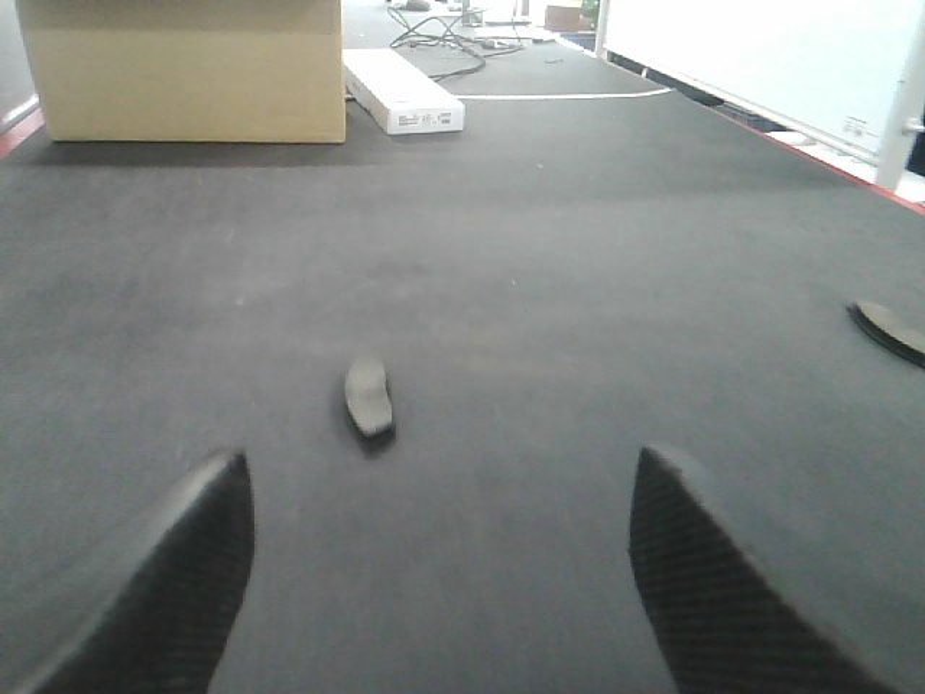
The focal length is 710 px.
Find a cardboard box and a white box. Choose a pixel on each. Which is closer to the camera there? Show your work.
Cardboard box: pixel (220, 71), depth ≈ 108.2 cm
White box: pixel (406, 101), depth ≈ 124.4 cm
Compare the depths: 108.2 < 124.4
Closer to the camera: cardboard box
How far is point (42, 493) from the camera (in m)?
0.46
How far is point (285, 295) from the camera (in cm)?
69.8
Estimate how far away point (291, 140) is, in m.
1.15
